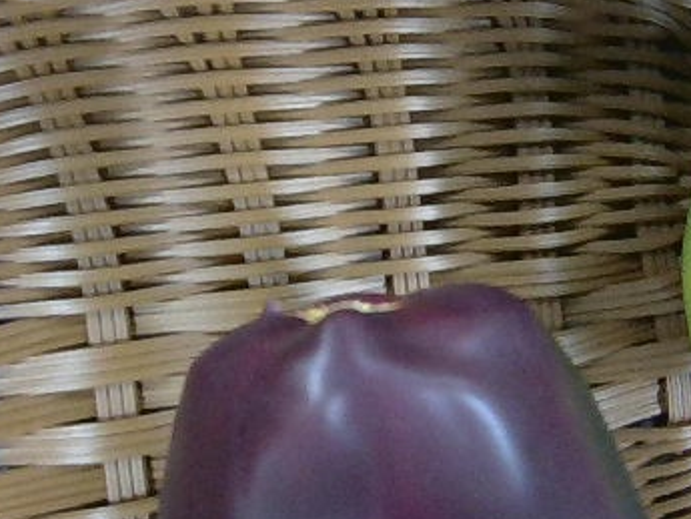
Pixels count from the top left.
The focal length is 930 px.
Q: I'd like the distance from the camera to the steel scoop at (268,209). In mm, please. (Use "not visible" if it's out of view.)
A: not visible
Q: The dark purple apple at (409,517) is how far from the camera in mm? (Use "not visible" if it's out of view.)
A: Estimated at 137 mm.
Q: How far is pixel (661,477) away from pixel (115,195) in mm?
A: Estimated: 146 mm.
